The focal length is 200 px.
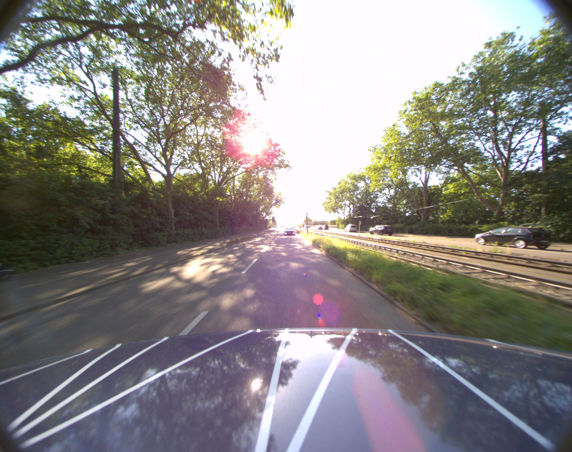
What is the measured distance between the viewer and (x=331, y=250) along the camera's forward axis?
10.4 m

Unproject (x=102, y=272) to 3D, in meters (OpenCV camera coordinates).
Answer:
(-7.00, 1.68, 7.61)

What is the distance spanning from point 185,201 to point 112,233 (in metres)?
8.09

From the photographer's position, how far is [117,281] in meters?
6.53

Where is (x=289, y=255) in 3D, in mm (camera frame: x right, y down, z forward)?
(122, 1533, 11239)

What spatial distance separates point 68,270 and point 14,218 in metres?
2.39

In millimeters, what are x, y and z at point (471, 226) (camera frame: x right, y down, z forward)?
(21624, -140, 23517)

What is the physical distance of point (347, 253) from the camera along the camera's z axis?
30.0 ft

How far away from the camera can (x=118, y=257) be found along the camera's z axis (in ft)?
36.1

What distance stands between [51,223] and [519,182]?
3244 cm

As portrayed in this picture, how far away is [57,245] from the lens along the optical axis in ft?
26.7

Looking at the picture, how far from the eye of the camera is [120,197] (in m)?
12.1

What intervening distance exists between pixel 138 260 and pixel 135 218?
14.7ft

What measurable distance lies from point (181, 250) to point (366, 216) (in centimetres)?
4941

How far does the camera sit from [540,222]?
54.2ft

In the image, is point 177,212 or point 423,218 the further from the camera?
point 423,218

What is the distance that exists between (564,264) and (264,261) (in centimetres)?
1158

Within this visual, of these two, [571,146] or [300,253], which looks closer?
[300,253]

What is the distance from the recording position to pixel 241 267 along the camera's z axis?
8.60m

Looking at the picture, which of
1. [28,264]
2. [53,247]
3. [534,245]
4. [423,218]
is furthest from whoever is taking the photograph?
[423,218]

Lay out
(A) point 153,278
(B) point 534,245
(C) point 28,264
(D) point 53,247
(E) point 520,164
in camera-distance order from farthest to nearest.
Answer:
1. (E) point 520,164
2. (B) point 534,245
3. (D) point 53,247
4. (C) point 28,264
5. (A) point 153,278

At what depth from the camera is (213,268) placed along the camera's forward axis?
28.1 feet

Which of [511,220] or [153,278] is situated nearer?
[153,278]
